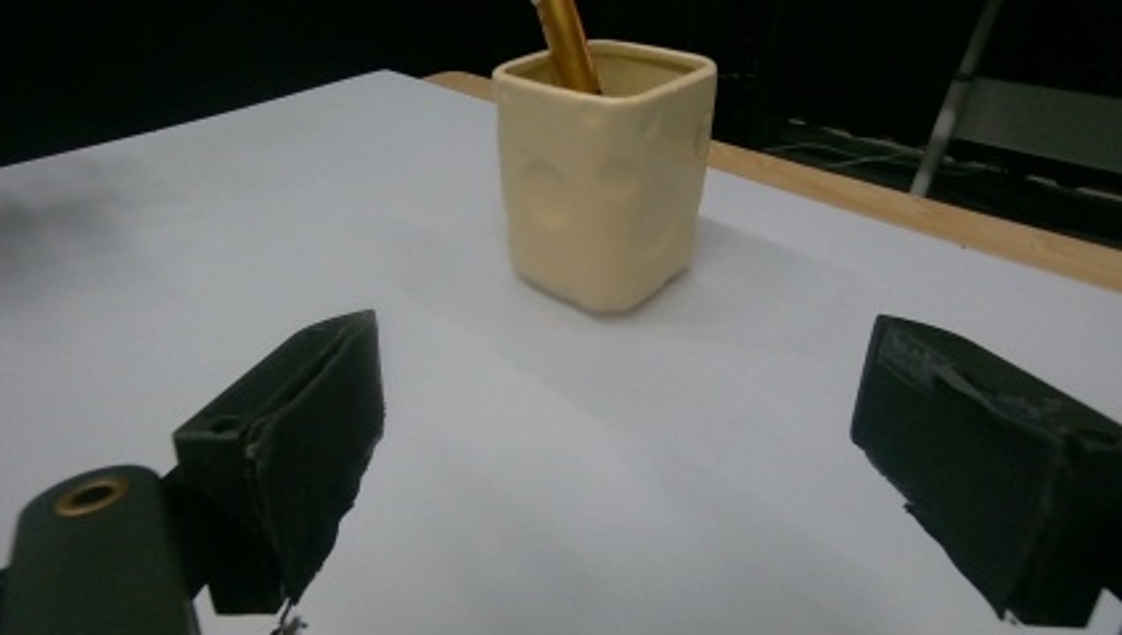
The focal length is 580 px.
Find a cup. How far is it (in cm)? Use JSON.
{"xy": [607, 170], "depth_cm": 23.6}
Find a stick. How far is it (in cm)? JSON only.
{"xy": [567, 43], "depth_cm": 26.6}
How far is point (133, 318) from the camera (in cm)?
30.1
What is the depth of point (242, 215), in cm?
39.0
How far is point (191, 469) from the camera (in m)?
0.062
